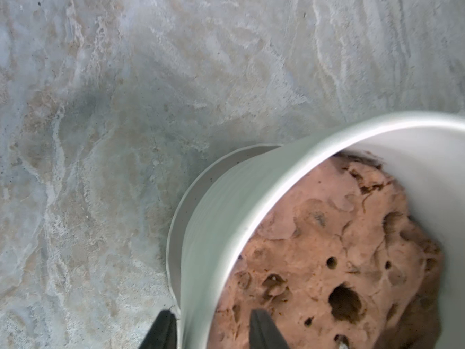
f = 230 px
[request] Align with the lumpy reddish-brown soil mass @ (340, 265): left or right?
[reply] Hmm, right.
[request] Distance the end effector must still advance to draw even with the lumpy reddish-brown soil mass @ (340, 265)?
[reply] About 4.7 centimetres along the axis.
